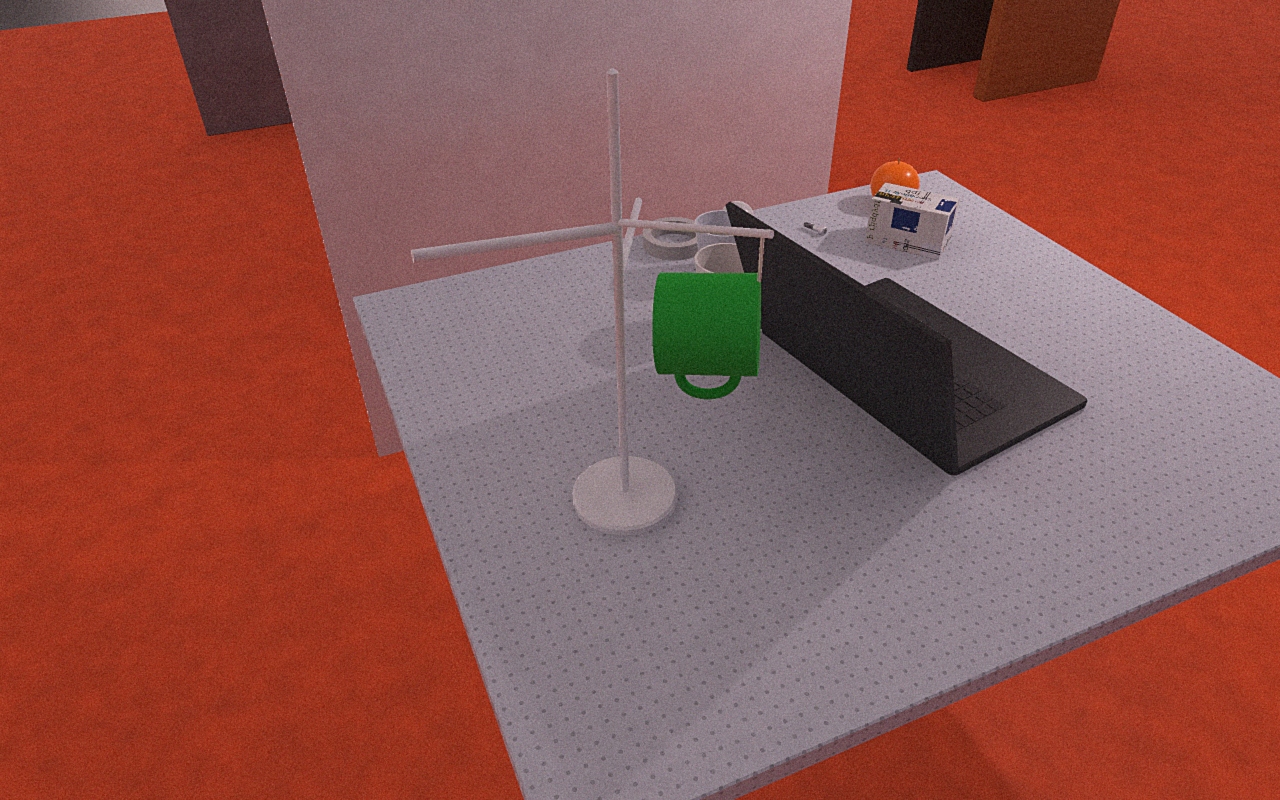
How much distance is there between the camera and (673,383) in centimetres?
119.0

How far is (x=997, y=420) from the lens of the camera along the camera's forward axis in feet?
3.625

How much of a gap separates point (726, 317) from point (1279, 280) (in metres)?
2.501

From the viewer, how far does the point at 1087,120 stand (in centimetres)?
345.2

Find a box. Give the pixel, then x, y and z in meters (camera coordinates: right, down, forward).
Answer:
(911, 220), at (0.426, -0.282, 1.419)

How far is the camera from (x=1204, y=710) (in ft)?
4.869

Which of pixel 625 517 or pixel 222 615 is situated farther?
pixel 222 615

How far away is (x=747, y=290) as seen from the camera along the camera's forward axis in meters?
0.736

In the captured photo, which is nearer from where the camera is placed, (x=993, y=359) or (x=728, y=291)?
(x=728, y=291)

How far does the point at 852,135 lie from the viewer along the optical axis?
336.4 cm

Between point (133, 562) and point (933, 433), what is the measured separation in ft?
5.045

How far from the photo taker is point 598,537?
0.978 metres

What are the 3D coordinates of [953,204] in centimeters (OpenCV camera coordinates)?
(49.0, -30.5, 141.3)

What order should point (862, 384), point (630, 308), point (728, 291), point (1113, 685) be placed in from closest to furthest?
1. point (728, 291)
2. point (862, 384)
3. point (630, 308)
4. point (1113, 685)

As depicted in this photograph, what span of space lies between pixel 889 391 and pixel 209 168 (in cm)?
292.7

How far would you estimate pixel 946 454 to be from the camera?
102.1cm

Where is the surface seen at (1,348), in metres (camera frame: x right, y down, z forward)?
(-1.651, -0.133, 2.340)

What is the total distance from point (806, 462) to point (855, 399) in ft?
0.430
